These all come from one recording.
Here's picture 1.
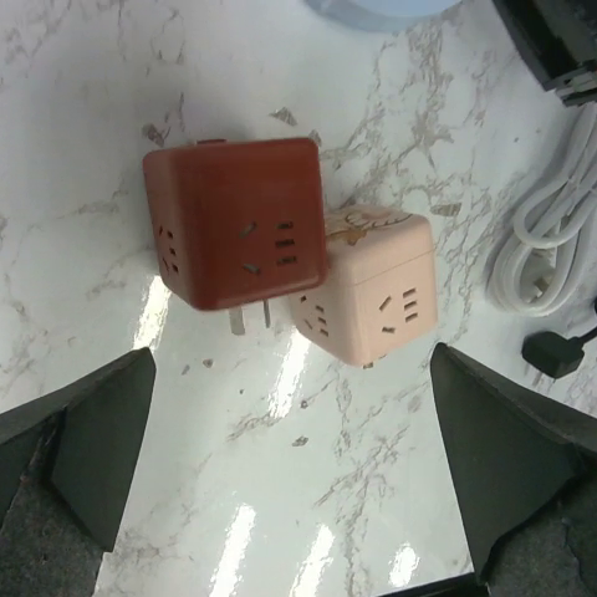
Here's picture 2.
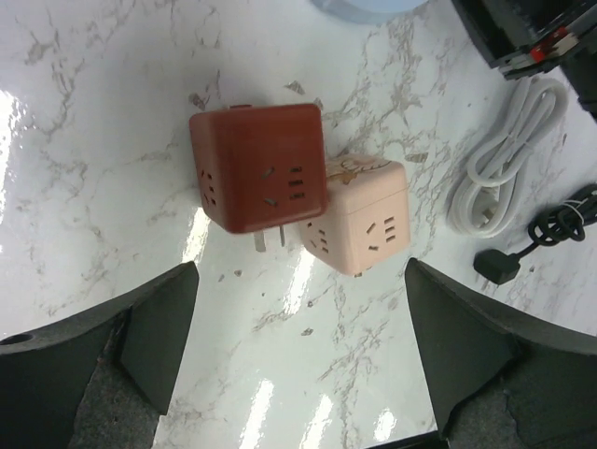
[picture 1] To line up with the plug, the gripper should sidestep right.
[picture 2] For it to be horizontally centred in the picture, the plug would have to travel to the left.
